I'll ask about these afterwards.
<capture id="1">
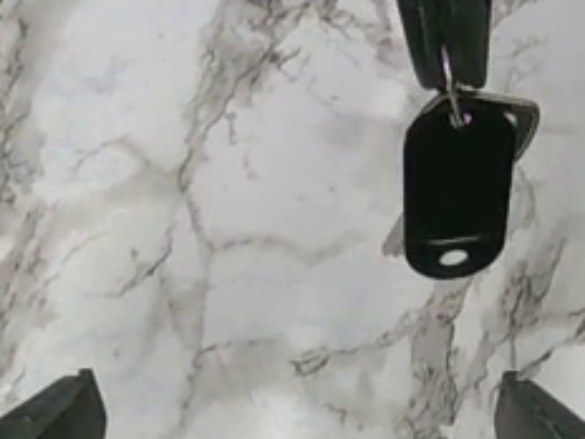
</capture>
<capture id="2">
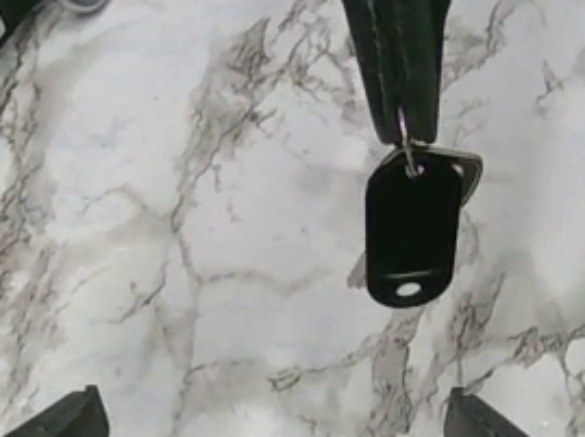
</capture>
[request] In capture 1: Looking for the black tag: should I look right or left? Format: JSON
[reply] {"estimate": "right"}
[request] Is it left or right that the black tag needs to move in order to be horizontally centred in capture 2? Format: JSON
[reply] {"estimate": "left"}
